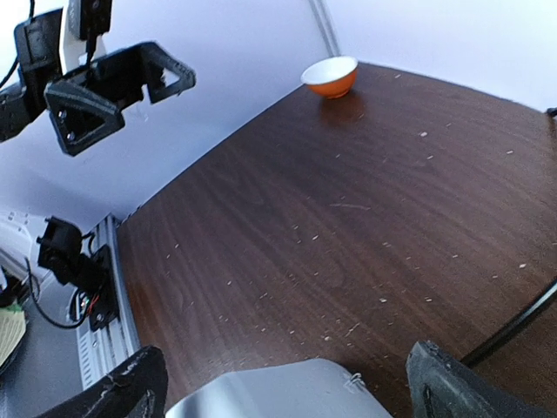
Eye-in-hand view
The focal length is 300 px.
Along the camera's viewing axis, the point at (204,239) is 447 millimeters out.
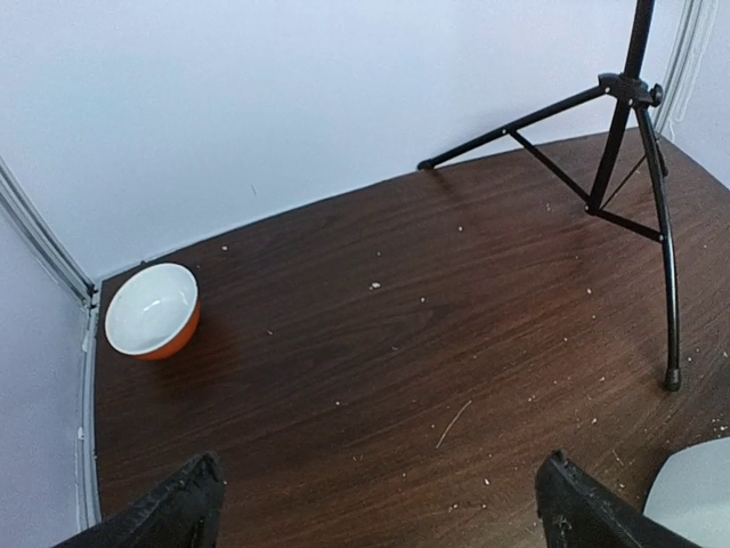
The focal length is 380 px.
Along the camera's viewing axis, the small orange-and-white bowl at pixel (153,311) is 392 millimeters out.
